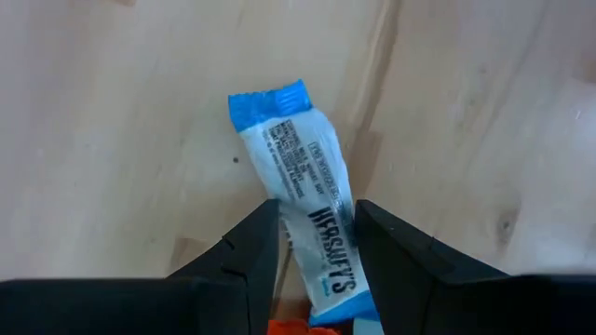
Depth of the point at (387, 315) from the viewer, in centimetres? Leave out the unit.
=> 8.0
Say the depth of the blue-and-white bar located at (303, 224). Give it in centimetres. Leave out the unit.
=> 10.5
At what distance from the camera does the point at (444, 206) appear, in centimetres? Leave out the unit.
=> 12.4
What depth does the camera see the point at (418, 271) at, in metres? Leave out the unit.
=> 0.063
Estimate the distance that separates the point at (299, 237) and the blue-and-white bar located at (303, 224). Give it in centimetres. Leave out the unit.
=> 0.5
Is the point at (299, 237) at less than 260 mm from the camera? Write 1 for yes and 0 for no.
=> 1
